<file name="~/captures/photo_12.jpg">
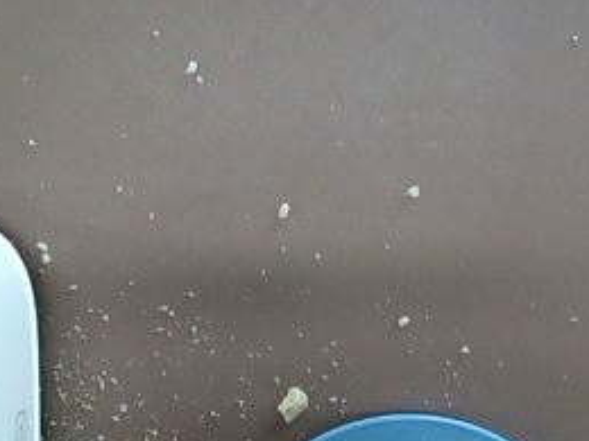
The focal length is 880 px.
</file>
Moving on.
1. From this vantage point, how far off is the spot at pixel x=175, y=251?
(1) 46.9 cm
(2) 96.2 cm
1
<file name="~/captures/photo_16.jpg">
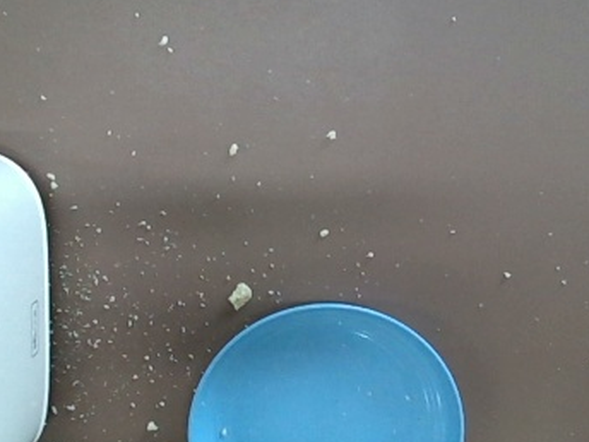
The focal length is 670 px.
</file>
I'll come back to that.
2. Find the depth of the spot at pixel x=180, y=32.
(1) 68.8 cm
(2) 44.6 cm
2
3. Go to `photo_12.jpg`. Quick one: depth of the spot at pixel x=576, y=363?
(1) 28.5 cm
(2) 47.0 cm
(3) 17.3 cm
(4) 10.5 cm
2
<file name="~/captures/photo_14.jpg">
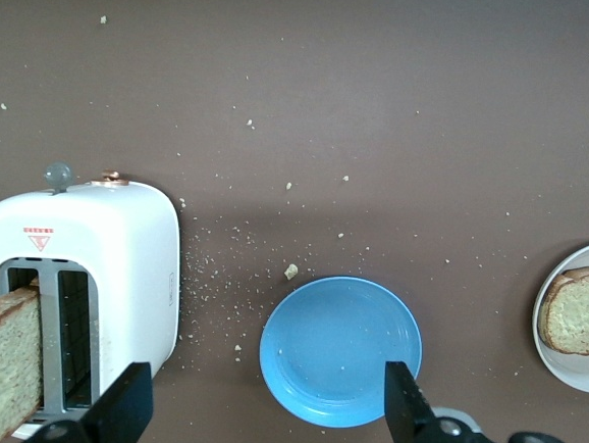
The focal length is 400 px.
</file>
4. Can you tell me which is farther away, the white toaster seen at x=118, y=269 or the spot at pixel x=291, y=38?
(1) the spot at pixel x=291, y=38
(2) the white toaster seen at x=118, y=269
1
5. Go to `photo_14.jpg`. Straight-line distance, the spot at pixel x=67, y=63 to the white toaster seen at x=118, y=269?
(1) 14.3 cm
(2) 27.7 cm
2
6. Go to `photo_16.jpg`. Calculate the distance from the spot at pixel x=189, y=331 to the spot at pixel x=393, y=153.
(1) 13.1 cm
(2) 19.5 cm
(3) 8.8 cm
2
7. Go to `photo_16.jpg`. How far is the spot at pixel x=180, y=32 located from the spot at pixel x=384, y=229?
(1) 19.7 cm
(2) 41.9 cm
1
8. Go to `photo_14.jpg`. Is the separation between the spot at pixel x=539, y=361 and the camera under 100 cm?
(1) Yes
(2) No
1
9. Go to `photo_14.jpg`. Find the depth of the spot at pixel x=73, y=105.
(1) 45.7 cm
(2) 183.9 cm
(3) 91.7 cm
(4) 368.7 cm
1
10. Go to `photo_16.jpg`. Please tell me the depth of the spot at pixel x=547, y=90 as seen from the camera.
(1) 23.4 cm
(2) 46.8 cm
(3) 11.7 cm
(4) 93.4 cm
2
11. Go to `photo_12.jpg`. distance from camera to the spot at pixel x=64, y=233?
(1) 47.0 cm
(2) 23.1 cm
1
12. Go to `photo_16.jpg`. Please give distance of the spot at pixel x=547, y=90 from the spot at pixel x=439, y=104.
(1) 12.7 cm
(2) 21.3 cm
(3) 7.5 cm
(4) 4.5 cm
3
